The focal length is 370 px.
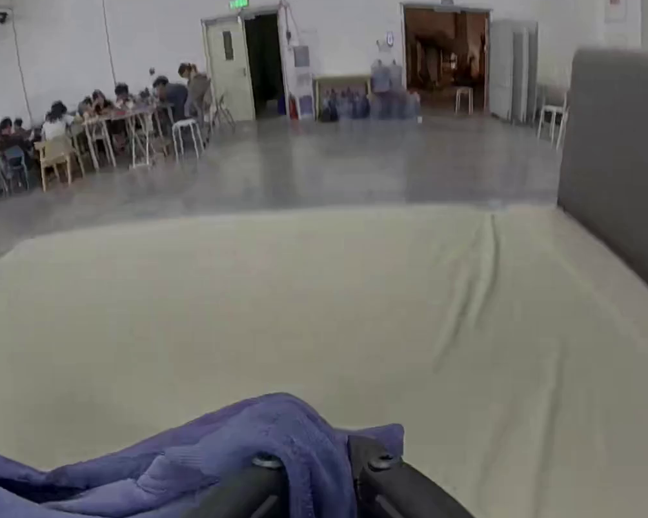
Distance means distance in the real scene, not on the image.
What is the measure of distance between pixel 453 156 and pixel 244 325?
11.774 ft

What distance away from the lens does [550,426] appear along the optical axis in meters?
0.388

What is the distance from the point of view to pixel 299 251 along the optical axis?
0.861 m

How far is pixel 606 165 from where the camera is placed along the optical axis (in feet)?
2.413

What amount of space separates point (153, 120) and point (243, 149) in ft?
5.396

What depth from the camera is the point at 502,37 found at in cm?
503.0

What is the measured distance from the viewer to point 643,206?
61.6 cm

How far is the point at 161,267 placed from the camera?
84.9cm

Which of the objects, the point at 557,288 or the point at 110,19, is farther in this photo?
the point at 110,19

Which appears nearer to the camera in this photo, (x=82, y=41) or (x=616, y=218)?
(x=616, y=218)

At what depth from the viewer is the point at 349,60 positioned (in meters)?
5.893

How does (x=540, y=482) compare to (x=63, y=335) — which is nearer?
(x=540, y=482)

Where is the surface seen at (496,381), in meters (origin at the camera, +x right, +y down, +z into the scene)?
(0.249, 0.174, 0.472)

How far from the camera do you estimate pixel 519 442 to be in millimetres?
379

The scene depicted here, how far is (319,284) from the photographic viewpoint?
28.85 inches

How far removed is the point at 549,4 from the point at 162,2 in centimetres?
717.6

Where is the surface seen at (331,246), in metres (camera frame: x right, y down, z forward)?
(0.018, -0.031, 0.876)

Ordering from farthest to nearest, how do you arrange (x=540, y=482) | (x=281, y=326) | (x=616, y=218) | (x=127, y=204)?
(x=127, y=204) → (x=616, y=218) → (x=281, y=326) → (x=540, y=482)

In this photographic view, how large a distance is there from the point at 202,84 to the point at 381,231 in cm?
464.3

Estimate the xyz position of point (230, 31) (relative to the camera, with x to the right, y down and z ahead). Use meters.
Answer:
(-1.650, -4.094, 5.653)

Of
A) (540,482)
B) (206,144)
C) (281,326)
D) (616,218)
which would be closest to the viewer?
(540,482)

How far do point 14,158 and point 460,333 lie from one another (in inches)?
250.77

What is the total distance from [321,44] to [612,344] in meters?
6.570
